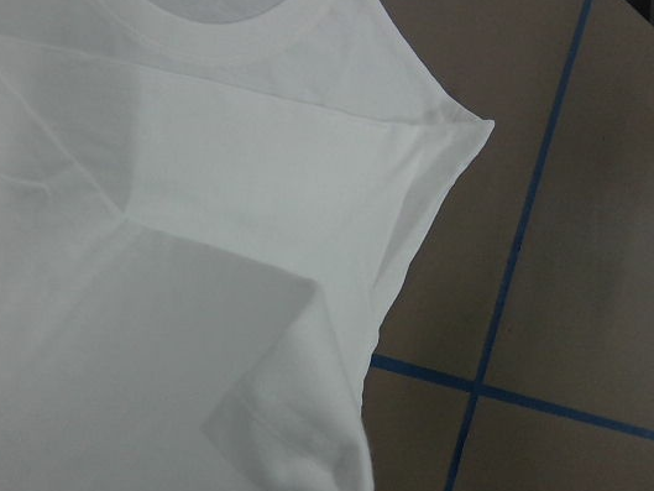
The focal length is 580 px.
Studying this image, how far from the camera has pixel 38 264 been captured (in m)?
0.314

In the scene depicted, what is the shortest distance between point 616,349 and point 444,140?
1.057ft

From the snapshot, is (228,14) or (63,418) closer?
(63,418)

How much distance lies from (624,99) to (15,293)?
0.564 metres

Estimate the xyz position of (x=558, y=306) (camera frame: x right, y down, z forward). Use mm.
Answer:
(220, 58, 551)

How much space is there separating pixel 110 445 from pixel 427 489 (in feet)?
0.929

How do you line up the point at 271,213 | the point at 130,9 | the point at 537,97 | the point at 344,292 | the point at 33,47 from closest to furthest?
the point at 33,47 < the point at 130,9 < the point at 271,213 < the point at 344,292 < the point at 537,97

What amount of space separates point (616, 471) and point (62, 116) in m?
0.633

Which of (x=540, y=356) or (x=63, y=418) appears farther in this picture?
(x=540, y=356)

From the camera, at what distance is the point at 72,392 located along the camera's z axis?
0.314m

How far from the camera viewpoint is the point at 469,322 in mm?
493

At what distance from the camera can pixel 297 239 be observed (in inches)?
15.68

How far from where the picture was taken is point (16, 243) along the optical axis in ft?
1.009

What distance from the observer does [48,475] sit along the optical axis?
31.1cm

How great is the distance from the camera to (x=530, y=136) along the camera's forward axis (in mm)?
513

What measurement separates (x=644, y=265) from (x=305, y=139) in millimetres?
427

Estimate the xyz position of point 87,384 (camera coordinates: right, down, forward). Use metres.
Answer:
(-0.132, 0.076, 0.314)

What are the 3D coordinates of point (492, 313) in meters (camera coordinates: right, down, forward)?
(0.145, 0.060, 0.506)

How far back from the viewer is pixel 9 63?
0.991 feet

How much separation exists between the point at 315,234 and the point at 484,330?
192mm

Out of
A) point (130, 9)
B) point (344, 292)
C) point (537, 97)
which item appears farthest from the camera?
point (537, 97)

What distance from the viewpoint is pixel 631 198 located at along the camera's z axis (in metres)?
0.595

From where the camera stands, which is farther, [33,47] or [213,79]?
[213,79]
